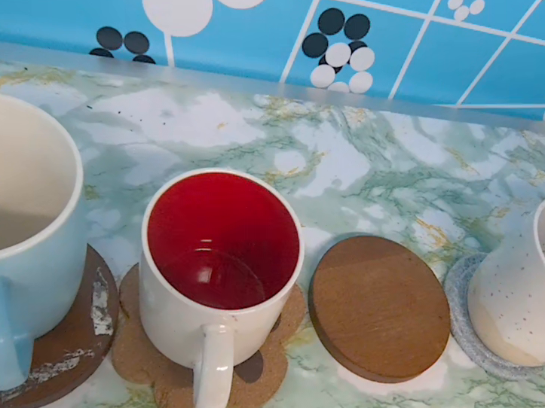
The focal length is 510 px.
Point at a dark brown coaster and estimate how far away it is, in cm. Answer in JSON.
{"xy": [376, 295], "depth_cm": 37.9}
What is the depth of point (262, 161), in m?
0.423
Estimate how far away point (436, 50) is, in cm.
51.4
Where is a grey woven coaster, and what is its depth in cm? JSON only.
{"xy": [506, 370], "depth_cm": 38.7}
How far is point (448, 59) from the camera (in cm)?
52.7
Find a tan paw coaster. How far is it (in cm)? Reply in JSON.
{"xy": [139, 364], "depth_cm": 30.9}
